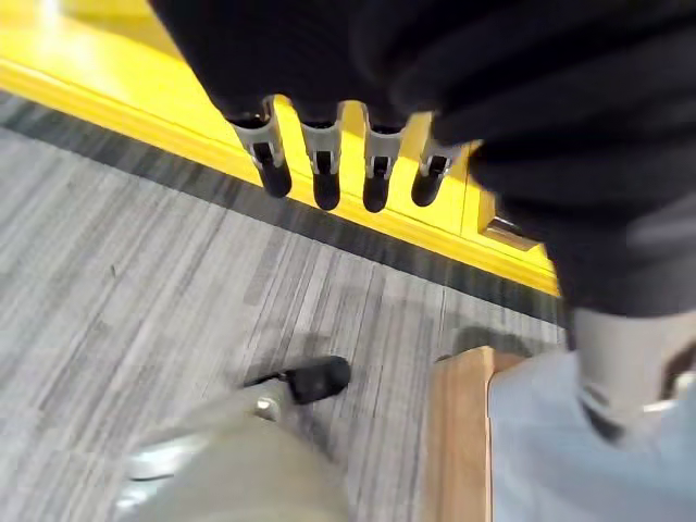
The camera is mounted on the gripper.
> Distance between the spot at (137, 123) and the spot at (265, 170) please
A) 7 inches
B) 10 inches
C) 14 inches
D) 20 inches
D) 20 inches
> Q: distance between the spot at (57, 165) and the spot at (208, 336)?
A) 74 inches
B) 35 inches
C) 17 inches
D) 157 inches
C) 17 inches
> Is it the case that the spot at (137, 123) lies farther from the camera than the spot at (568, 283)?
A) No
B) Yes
B) Yes
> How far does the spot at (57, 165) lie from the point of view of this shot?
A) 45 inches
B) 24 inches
B) 24 inches
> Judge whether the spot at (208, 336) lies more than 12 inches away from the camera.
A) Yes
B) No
A) Yes
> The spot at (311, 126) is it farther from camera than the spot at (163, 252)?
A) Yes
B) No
B) No
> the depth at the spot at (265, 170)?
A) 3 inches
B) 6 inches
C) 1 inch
B) 6 inches
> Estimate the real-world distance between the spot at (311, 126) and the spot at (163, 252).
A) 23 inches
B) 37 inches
A) 23 inches
